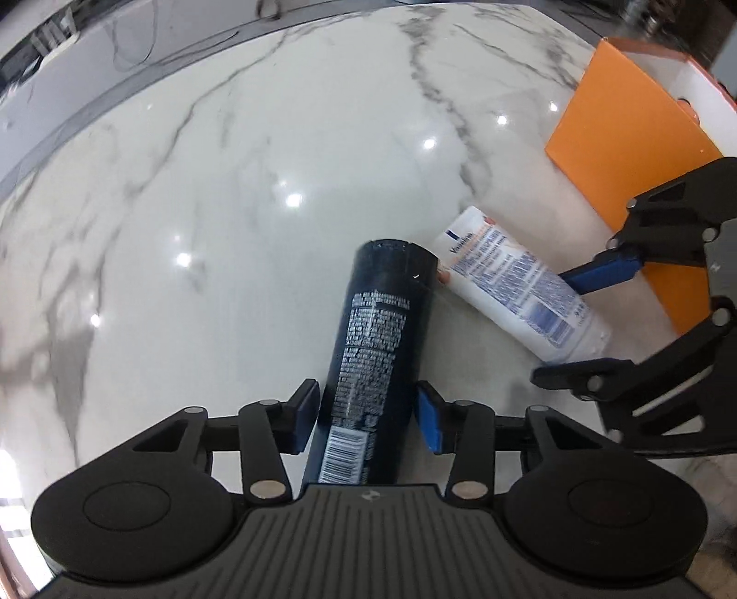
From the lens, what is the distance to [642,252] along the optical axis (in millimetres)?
127

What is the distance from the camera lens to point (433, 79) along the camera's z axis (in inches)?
10.03

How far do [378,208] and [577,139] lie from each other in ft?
0.508

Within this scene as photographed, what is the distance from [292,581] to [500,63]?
410mm

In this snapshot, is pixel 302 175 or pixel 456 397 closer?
pixel 456 397

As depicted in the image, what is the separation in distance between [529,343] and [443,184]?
0.115 meters

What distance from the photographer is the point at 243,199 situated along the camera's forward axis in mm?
203

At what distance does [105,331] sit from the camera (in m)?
0.170

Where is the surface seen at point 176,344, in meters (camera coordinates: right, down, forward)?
(-0.108, 0.021, 0.170)

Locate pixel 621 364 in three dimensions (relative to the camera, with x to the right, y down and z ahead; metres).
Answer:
(0.102, 0.023, 0.110)

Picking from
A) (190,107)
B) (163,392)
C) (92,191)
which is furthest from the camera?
(190,107)

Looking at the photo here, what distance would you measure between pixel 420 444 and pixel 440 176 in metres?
0.165

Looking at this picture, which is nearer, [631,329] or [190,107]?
[631,329]

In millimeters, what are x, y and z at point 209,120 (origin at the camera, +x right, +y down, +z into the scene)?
(-132, -155, 231)

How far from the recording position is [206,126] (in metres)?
0.229

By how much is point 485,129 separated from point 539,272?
13.9cm

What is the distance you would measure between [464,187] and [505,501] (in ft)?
0.651

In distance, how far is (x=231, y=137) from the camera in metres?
0.223

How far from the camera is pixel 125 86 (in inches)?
34.36

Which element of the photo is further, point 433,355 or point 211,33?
point 211,33

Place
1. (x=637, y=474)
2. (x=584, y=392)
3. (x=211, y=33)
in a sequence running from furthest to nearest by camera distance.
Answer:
(x=211, y=33)
(x=584, y=392)
(x=637, y=474)

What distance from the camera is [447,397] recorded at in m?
0.167

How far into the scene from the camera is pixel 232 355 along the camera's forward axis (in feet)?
0.558
